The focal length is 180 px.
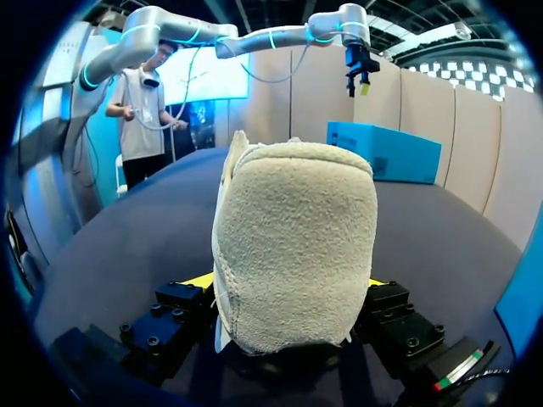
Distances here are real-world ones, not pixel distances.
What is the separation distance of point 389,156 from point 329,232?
447 mm

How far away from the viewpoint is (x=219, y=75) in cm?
138.3

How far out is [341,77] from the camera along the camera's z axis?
1.428 metres

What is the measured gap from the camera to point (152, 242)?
7.34 inches

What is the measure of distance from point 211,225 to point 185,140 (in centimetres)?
205.9

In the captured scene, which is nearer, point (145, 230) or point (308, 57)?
point (145, 230)

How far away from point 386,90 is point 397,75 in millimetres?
358

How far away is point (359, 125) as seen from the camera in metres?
0.417

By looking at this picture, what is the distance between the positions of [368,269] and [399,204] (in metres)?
0.304

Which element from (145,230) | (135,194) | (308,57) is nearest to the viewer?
(145,230)

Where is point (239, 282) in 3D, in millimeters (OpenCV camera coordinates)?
(-15, 26, 58)

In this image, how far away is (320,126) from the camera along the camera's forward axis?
1726mm

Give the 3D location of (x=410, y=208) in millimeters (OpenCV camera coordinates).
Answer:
(244, -1, 281)

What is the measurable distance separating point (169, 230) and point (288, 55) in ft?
6.914

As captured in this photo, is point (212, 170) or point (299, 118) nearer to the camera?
point (212, 170)

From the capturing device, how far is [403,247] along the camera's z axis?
0.611 ft

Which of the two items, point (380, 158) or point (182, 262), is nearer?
point (182, 262)

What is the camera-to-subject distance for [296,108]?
5.550 feet

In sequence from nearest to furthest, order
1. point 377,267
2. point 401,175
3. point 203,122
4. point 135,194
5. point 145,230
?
point 377,267, point 145,230, point 135,194, point 401,175, point 203,122

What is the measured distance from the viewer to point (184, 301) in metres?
0.062

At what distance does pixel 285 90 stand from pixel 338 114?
2.049 ft

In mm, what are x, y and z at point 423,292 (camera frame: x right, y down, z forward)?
(139, 83, 121)

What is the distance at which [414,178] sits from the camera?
0.423m
